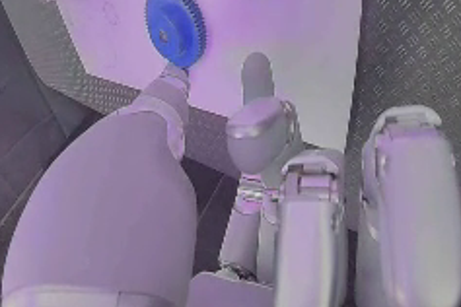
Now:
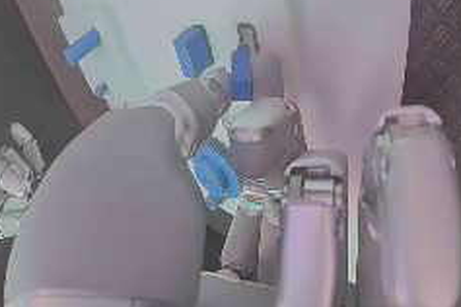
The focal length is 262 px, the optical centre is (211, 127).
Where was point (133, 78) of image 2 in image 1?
out of view
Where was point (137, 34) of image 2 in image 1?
out of view
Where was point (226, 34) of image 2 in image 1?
out of view
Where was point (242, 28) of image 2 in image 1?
out of view
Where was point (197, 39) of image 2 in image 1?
out of view
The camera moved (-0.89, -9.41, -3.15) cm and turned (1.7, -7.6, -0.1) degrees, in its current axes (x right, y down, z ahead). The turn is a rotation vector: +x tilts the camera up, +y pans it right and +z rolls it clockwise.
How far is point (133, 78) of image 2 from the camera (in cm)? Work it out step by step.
Same point in image 1: out of view, so can't triangulate
Estimated depth ~ 26.5 cm
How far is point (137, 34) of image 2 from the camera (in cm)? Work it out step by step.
Same point in image 1: out of view, so can't triangulate
Estimated depth ~ 21.9 cm
